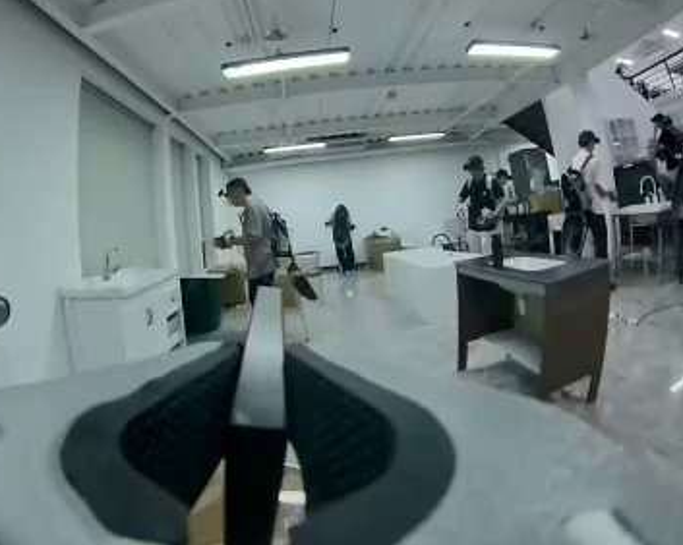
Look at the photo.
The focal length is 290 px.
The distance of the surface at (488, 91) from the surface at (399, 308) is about 365 cm.
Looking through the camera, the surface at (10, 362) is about 102 cm away.
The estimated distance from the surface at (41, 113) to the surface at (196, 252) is 313 cm.
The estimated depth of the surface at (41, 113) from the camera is 106 cm.
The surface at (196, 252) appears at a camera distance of 410 cm.
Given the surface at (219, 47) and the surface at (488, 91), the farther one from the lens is the surface at (488, 91).
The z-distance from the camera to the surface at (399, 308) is 370 cm.
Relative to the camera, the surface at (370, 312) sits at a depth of 367 cm.
